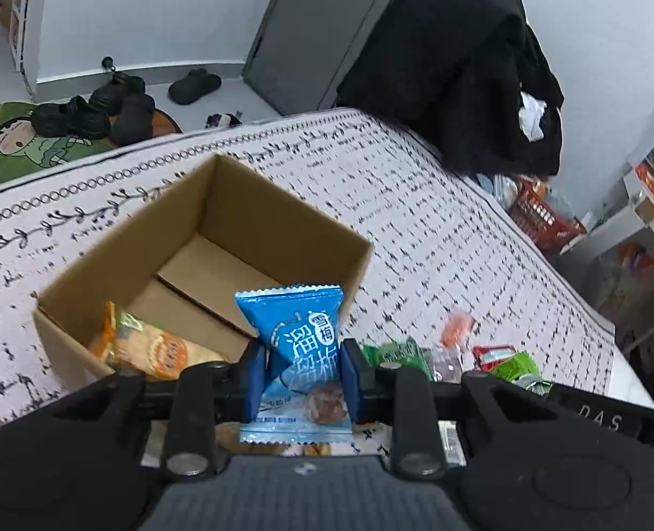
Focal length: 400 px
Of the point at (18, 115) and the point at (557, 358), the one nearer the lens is the point at (557, 358).
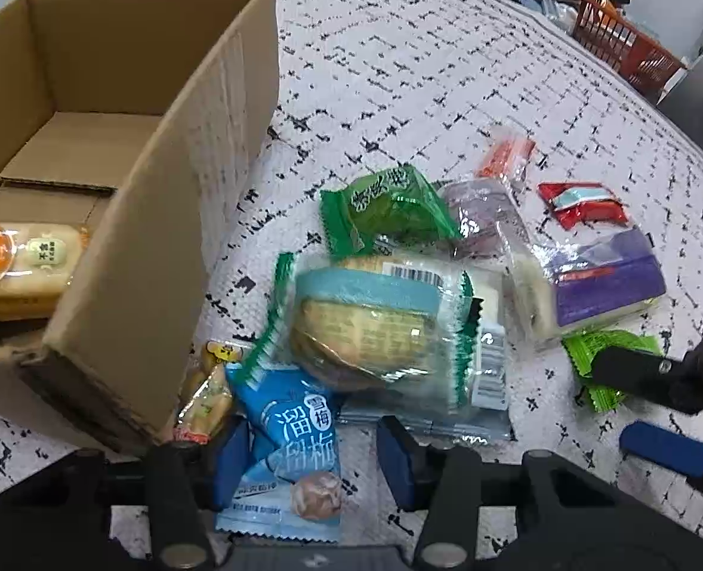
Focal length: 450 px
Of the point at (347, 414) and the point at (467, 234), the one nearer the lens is the point at (347, 414).
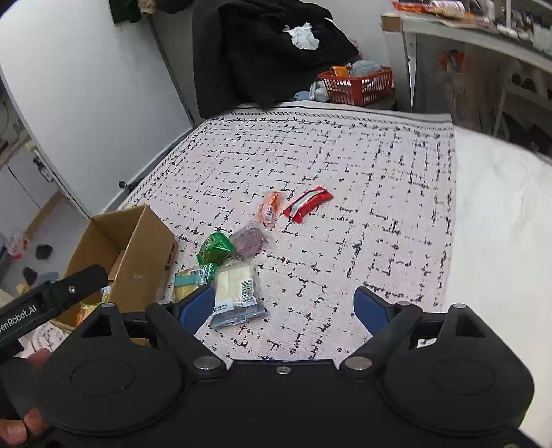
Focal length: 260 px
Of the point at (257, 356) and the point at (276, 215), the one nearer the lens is the point at (257, 356).
